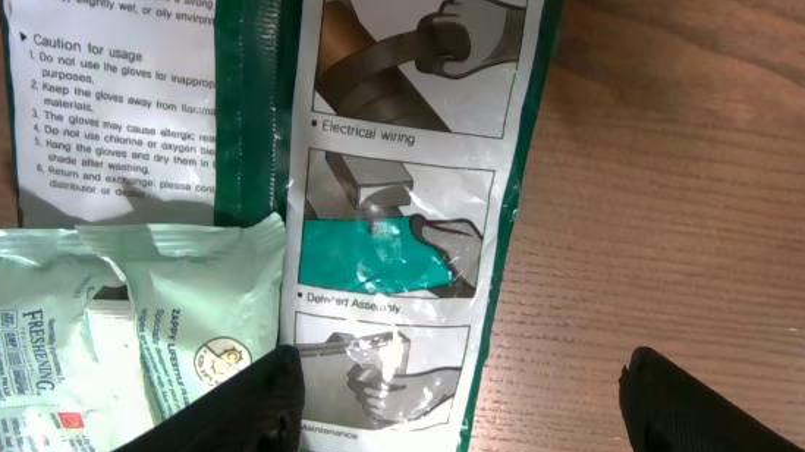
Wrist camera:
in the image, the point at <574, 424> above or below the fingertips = below
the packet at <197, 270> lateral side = left
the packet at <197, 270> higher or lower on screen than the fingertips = higher
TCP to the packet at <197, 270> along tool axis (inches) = 1
